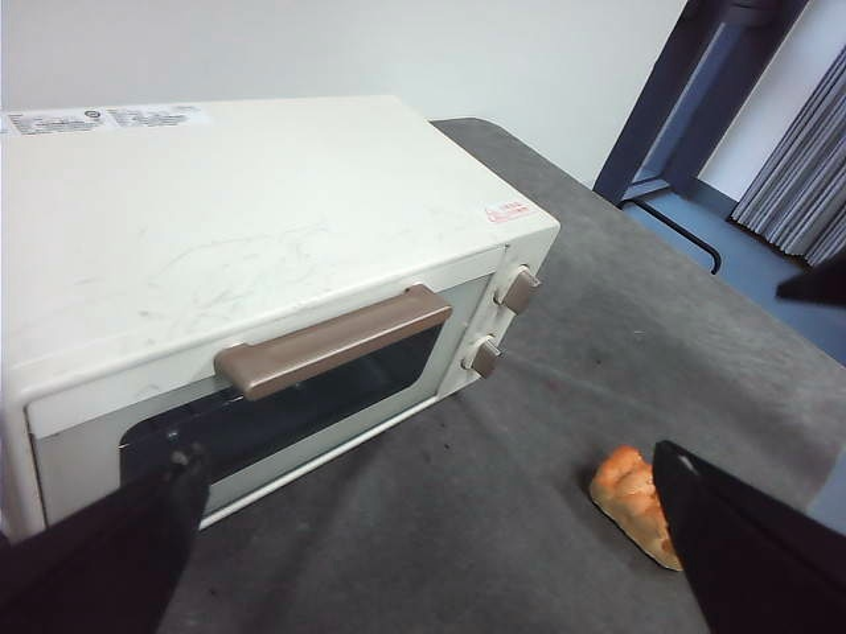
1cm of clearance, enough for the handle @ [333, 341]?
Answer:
No
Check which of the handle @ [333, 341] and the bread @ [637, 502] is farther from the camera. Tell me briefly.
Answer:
The more distant is the bread.
